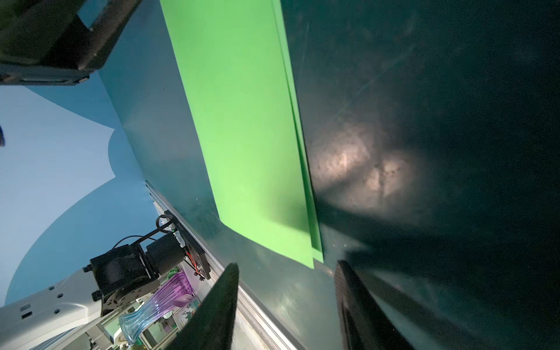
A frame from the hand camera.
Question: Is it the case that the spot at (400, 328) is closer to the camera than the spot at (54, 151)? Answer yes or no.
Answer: Yes.

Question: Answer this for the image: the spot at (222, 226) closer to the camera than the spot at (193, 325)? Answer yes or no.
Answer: No.

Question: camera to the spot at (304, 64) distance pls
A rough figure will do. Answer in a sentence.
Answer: The spot at (304, 64) lies at roughly 7 cm from the camera.

